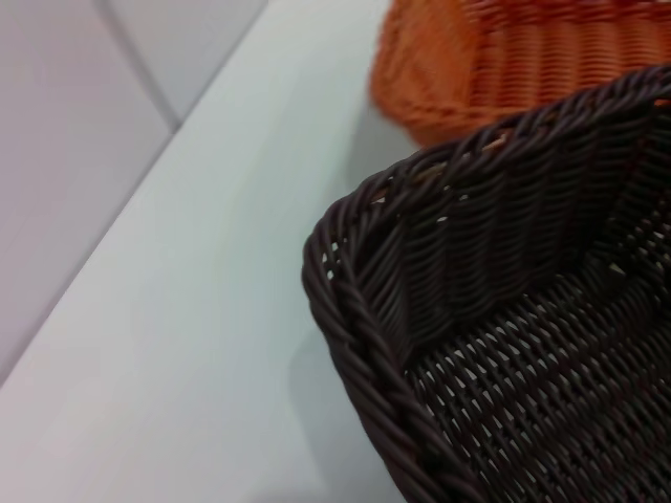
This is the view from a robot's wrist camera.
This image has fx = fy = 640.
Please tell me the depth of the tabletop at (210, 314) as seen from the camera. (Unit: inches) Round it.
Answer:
I'd say 16in.
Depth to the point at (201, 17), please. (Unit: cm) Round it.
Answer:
I'd estimate 54cm.
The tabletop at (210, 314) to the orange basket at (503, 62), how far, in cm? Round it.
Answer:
Around 30cm, point to point.
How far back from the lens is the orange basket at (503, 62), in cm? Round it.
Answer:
Around 51cm.
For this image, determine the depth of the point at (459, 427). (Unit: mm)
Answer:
Approximately 330mm.
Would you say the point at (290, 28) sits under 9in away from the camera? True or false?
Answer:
false
